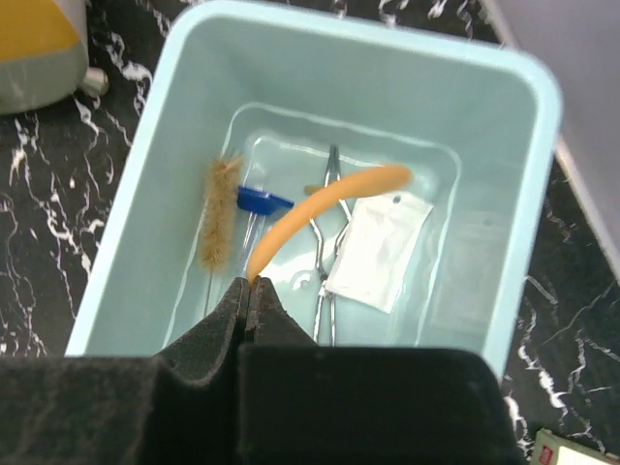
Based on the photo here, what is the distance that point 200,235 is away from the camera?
1.051 feet

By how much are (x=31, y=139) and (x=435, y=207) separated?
0.378 meters

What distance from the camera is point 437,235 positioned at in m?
0.330

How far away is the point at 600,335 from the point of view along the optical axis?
1.128ft

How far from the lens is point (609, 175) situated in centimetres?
34.7

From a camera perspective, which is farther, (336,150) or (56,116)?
(56,116)

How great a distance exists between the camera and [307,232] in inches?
13.96

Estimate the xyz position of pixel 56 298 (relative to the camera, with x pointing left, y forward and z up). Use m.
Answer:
(0.231, 0.362, -0.061)

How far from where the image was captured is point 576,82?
354mm

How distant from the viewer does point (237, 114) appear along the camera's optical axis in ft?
1.090

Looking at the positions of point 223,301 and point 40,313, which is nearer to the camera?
point 223,301

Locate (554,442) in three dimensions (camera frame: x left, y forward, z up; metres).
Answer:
(-0.174, 0.313, -0.150)

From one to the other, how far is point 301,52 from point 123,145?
0.702ft

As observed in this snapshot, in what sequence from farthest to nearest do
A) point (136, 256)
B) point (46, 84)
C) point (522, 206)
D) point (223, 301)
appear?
point (46, 84) → point (136, 256) → point (522, 206) → point (223, 301)

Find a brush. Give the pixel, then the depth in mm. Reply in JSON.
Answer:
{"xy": [218, 214], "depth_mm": 313}

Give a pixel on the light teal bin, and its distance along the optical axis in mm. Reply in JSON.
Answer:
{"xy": [531, 86], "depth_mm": 219}

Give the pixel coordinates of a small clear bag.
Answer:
(376,250)

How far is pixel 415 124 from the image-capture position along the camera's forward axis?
30.6 centimetres

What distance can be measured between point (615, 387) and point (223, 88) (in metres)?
0.369

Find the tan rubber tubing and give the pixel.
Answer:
(327,199)

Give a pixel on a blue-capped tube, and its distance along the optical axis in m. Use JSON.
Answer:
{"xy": [263, 202], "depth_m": 0.322}

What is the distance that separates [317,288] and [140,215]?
0.538 feet
